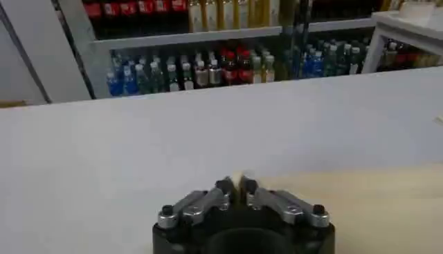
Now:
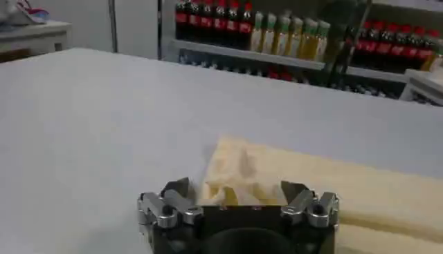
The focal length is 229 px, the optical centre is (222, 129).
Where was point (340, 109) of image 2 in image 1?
[354, 120]
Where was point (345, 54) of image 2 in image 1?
[303, 9]
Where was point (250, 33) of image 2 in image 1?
[187, 10]
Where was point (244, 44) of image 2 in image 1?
[184, 25]
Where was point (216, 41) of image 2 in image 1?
[148, 30]
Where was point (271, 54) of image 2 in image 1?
[219, 30]
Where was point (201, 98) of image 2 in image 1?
[128, 186]
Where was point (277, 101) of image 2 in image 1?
[259, 137]
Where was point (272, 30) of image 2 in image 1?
[212, 0]
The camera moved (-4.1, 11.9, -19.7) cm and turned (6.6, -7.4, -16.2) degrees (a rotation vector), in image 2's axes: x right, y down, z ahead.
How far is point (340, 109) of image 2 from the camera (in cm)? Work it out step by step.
Same point in image 1: (354, 120)
Lens distortion: small
Corrected for the turn = (354, 120) rotated by (-6.6, 7.4, 16.2) degrees = (391, 192)
Parallax in y = 192 − 109 = 83 px
Pixels from centre = 192 − 129 = 63 px
Depth = (focal length × move down − pixels from centre × move ahead) ÷ parallax = (229 × 11.9 − 63 × (-19.7)) ÷ 83 = (2725.1 − (-1241.1)) ÷ 83 = 3966.2 ÷ 83 = 47.8 cm
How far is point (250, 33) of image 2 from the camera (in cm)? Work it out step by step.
Same point in image 1: (187, 10)
Lens distortion: small
Corrected for the turn = (187, 10) rotated by (-6.6, 7.4, 16.2) degrees = (247, 41)
Parallax in y = 41 − 33 = 8 px, too small to triangulate
Depth by eye ≈ 127.0 cm
